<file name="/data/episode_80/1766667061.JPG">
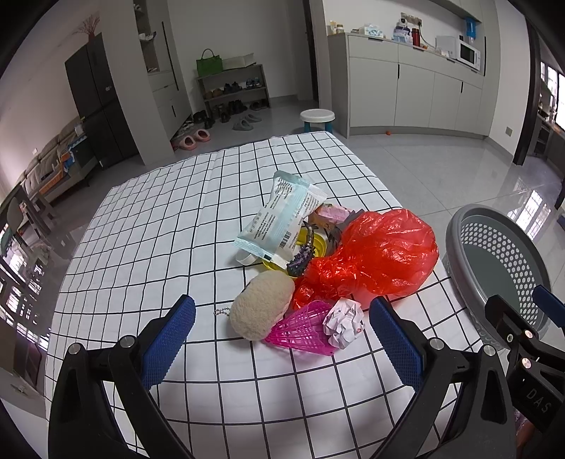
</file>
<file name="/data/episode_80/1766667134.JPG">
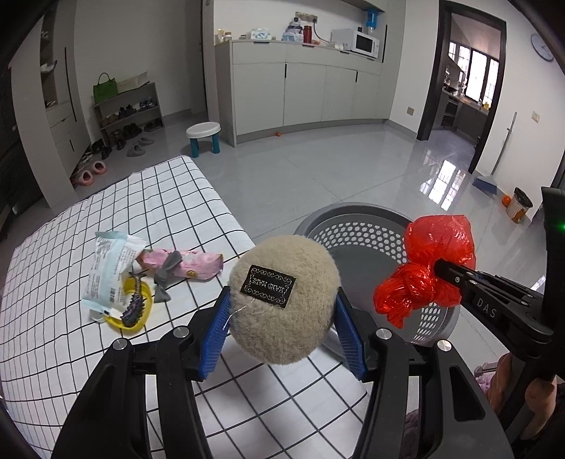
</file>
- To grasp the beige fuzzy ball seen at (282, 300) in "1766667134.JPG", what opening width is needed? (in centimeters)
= 5.3
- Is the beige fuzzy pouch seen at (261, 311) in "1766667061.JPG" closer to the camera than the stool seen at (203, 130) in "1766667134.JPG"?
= yes
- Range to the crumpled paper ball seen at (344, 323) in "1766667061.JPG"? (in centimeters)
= 17.4
